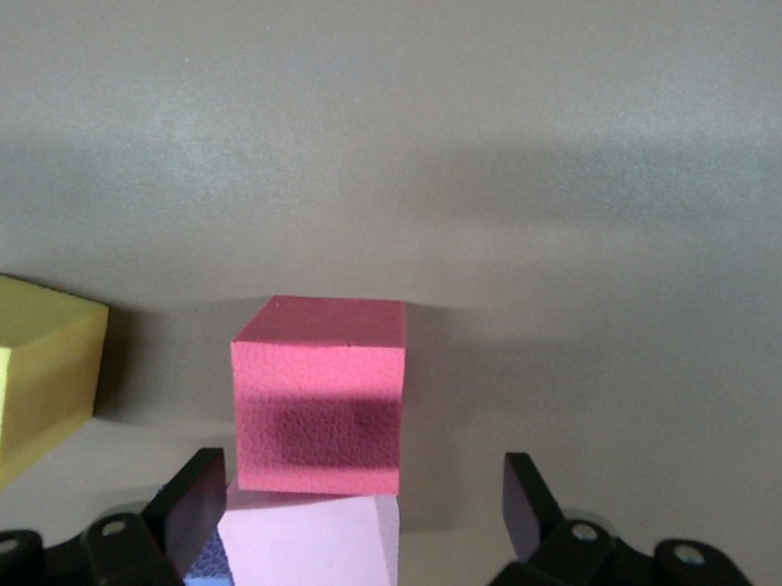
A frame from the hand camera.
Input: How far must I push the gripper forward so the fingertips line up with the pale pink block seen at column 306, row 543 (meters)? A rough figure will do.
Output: 0.02
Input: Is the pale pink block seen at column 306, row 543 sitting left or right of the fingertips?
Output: left
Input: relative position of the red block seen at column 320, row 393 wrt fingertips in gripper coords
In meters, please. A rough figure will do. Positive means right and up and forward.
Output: [-0.02, +0.03, +0.01]
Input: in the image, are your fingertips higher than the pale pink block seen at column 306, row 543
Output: yes
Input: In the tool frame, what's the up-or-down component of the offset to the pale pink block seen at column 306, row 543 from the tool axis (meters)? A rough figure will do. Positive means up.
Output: -0.04
